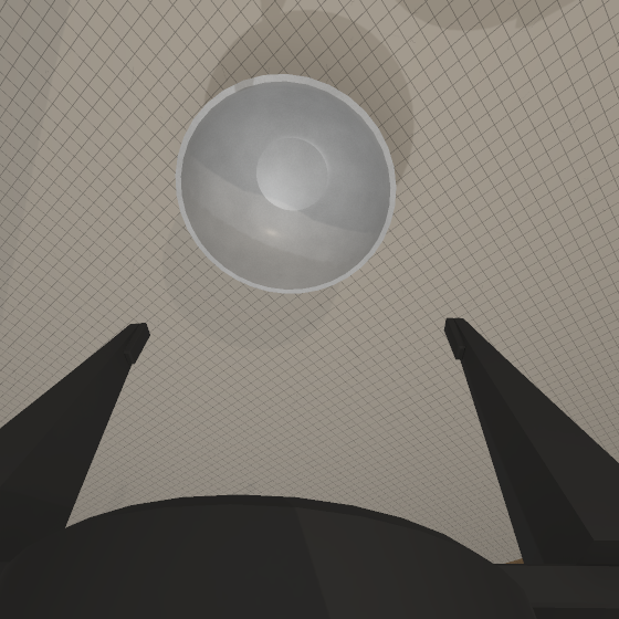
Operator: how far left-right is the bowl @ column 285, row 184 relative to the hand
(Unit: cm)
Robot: left by 1.4 centimetres
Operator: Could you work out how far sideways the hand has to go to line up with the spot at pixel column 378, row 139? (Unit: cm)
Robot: right by 3.7 centimetres
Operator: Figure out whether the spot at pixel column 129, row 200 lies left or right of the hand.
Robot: left
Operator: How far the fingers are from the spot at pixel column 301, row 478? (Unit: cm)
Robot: about 36.4 centimetres
